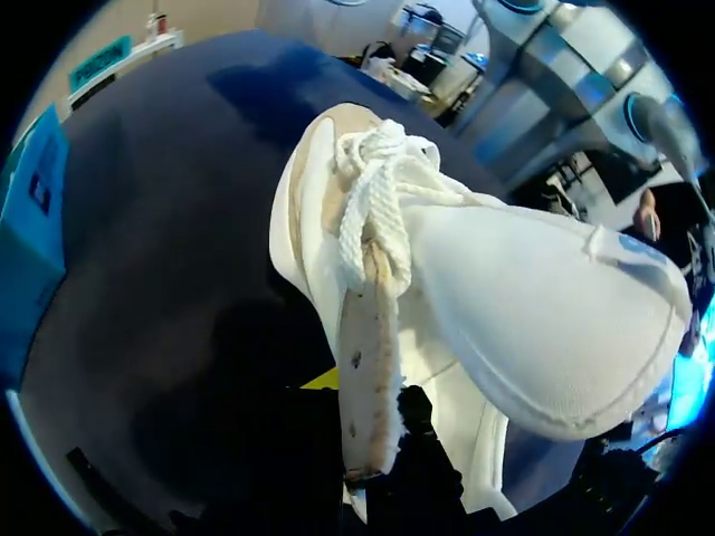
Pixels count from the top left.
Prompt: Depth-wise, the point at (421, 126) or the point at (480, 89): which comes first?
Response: the point at (421, 126)

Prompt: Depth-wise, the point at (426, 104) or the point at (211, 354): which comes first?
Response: the point at (211, 354)

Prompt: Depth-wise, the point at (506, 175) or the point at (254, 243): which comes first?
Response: the point at (254, 243)

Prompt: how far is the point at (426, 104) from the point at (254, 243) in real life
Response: around 260.6 cm

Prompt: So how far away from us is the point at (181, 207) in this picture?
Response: around 18.7 cm

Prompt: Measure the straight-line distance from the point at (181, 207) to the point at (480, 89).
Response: around 83.8 cm

